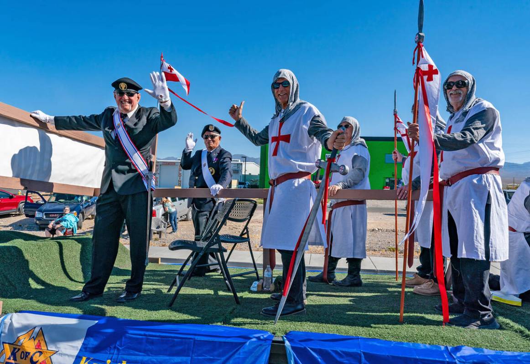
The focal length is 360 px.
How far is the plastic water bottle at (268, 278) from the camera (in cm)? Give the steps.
Edges: (268, 265), (266, 291)
True size: about 27.0 cm
Size in pixels = sqrt((268 - 266)^2 + (291 - 265)^2) = 26 px
Distance from the camera = focal length * true size / size in pixels = 360 * 27.0 / 26 = 373.8 cm
